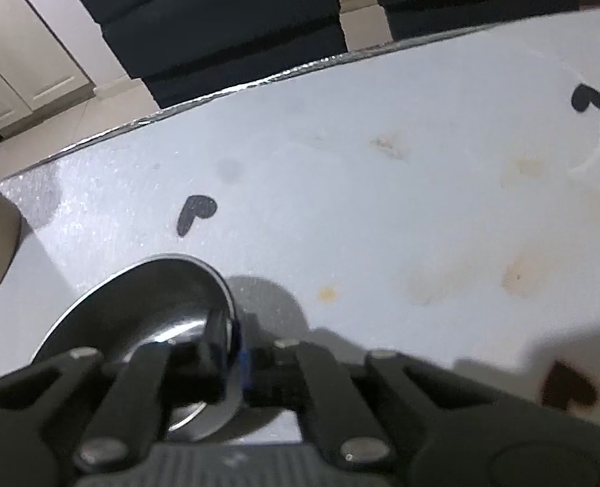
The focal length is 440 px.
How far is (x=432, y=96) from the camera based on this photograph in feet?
0.864

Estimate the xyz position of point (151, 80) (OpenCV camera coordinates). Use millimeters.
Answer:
(-268, -301, 730)

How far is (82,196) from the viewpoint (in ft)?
1.074

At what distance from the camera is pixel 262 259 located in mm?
240

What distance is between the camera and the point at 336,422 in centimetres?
6.8

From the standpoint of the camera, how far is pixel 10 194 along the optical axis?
37.7cm

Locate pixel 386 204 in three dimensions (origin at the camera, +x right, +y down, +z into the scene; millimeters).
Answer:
(47, -21, 234)

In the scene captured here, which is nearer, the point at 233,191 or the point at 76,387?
the point at 76,387

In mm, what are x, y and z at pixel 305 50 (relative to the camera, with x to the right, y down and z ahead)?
(16, -322, 685)

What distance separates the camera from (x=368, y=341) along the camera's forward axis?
0.647ft

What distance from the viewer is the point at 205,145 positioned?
309 millimetres

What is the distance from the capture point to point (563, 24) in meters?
0.262

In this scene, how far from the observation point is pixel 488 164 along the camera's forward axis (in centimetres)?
22.5

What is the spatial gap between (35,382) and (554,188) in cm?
23.7

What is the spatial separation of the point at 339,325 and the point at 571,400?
0.379ft

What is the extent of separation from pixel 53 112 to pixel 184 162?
7.284 ft

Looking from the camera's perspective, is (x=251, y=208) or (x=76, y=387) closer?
(x=76, y=387)

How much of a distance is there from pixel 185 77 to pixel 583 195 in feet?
2.289

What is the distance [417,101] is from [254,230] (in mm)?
133

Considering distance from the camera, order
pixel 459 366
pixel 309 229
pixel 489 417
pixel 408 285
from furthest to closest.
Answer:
pixel 309 229 > pixel 408 285 > pixel 459 366 > pixel 489 417

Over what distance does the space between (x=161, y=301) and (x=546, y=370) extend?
0.564 feet

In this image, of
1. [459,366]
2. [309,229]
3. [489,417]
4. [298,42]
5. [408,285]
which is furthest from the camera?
[298,42]
